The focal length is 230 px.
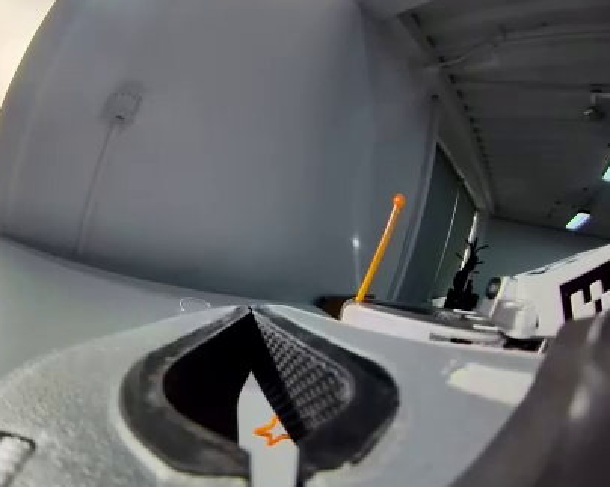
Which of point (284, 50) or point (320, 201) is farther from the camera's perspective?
point (320, 201)

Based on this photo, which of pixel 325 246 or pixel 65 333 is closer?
pixel 65 333

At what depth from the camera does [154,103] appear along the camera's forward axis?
50.8 centimetres

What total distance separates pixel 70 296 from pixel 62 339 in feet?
0.51

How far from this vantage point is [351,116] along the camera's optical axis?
3.433 feet

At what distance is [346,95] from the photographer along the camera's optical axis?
3.254 ft

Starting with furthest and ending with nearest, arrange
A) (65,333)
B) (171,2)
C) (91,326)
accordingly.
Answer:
1. (171,2)
2. (91,326)
3. (65,333)

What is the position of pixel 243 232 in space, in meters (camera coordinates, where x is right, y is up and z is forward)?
(-0.231, 0.037, 0.850)

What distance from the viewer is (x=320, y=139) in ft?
3.15

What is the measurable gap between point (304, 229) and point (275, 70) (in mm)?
695

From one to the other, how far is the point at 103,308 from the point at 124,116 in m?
0.54

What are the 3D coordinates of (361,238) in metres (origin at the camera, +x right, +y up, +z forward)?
(0.333, 0.023, 1.368)

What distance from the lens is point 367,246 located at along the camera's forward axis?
143.6 cm

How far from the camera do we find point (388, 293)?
183.8 cm

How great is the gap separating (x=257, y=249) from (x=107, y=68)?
0.84 metres

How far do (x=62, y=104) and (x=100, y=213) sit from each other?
1.161 ft

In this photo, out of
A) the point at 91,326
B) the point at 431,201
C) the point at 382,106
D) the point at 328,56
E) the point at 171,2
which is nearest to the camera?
the point at 91,326

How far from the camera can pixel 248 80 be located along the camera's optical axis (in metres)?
0.67

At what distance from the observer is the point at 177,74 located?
517mm

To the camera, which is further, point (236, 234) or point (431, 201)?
point (431, 201)

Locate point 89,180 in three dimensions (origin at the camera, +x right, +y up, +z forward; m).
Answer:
(-0.618, 0.163, 0.460)

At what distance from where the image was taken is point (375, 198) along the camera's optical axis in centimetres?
135.3

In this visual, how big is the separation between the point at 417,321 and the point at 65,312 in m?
0.57
